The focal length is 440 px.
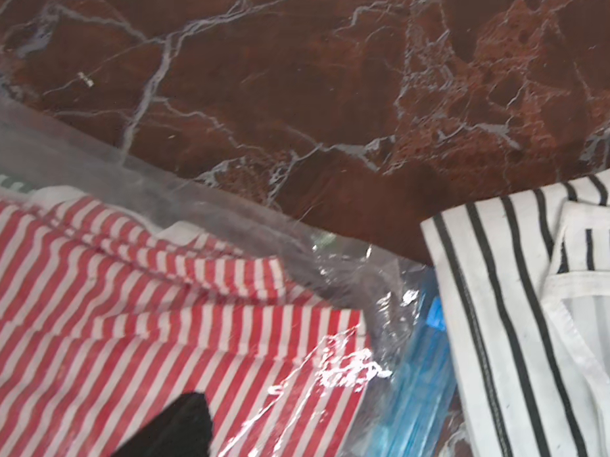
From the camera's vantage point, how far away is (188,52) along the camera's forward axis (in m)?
0.29

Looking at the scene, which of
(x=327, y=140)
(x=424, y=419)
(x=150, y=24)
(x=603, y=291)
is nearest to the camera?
(x=603, y=291)

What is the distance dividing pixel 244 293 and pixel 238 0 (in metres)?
0.17

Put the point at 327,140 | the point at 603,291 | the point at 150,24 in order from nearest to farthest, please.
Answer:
the point at 603,291, the point at 327,140, the point at 150,24

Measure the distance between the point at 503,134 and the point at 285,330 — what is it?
0.532 feet

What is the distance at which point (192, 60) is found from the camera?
0.29 meters

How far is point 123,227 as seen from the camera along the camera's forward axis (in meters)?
0.25

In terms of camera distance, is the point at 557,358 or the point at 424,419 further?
the point at 424,419

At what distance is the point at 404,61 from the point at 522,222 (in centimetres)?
12.3

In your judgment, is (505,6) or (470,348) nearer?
(470,348)

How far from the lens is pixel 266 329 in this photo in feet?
0.78

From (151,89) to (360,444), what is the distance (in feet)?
0.74

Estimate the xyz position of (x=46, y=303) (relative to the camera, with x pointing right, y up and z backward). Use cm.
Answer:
(-11.7, -3.0, -25.7)

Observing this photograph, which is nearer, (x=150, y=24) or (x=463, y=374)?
(x=463, y=374)

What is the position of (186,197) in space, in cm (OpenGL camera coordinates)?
(-6.3, 1.8, -27.8)

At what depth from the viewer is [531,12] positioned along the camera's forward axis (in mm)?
252

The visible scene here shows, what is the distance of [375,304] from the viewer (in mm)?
234

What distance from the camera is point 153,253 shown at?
24.8cm

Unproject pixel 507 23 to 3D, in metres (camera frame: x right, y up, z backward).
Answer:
(0.130, 0.126, -0.255)

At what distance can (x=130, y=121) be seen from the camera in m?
0.29

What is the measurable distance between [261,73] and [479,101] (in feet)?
0.45

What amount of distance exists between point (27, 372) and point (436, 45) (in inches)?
10.53

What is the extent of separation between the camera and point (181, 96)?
11.38 inches
